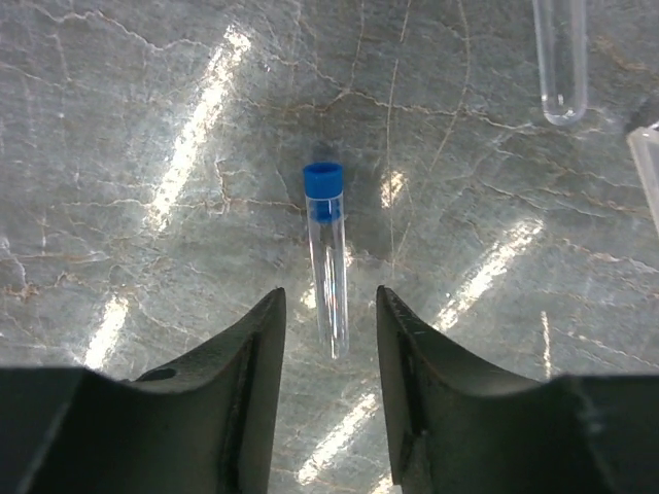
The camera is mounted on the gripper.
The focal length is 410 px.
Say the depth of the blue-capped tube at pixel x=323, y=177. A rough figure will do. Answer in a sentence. Measured from the camera, the blue-capped tube at pixel x=323, y=177 is 13 cm away.
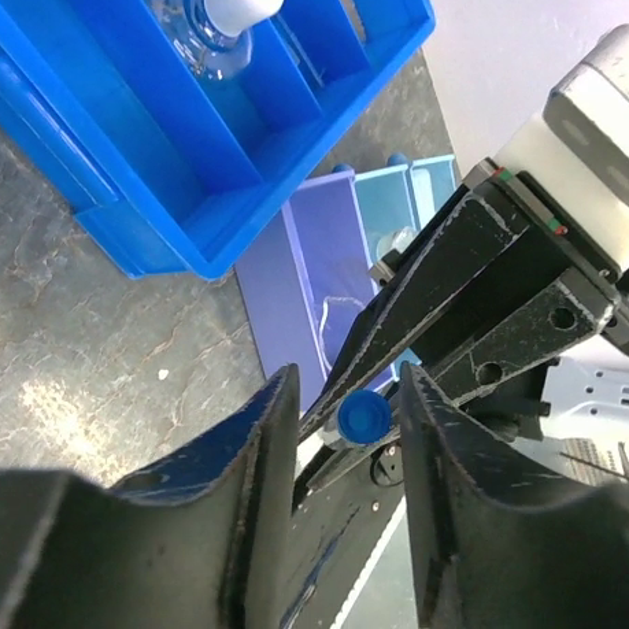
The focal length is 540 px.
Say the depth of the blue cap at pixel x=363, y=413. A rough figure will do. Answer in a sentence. Measured from the camera, the blue cap at pixel x=363, y=413 is 14 cm away.
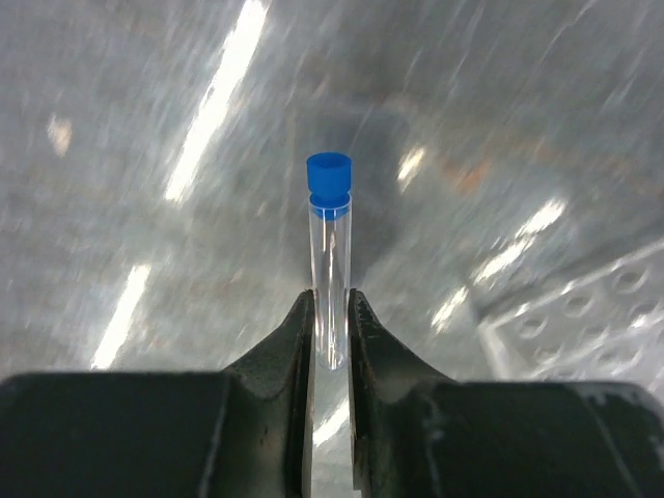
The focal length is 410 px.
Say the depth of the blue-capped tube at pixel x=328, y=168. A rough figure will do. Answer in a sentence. Measured from the camera, the blue-capped tube at pixel x=328, y=168 is 11 cm away.
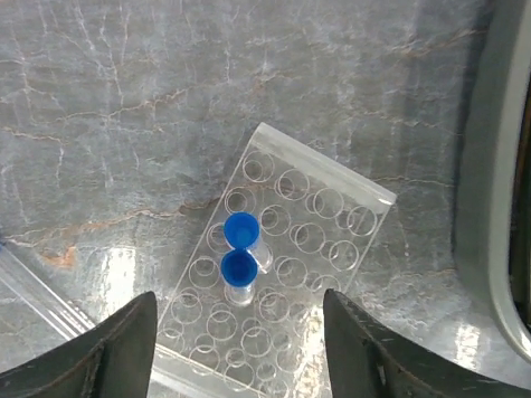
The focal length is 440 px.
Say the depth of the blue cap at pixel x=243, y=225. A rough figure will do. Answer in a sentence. Measured from the camera, the blue cap at pixel x=243, y=225 is 16 cm away.
